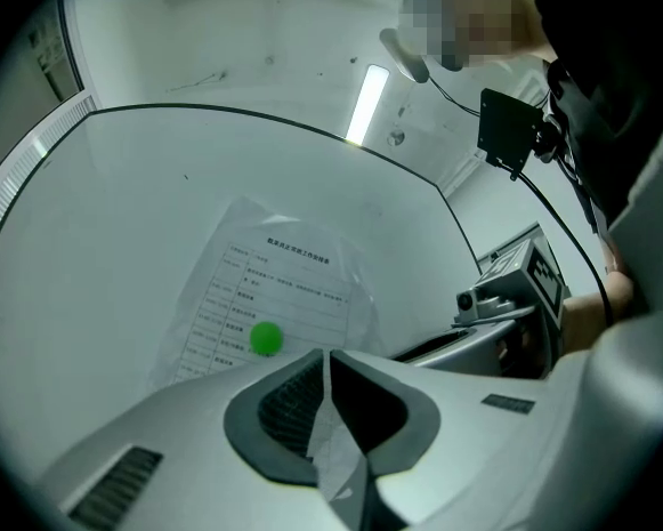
Now find how far the sheet @ column 271, row 294 is from the surface at column 235, row 321. (in centimetres)
4.2cm
The sheet @ column 271, row 294 — depth? (in centimetres)
16.2cm
Any idea how far the surface at column 402, row 326 is from the surface at column 256, row 267? (in centimetres)
19.6cm
Can you estimate how far the surface at column 285, row 281 is from the surface at column 399, row 319? (in centimetres)
15.8cm
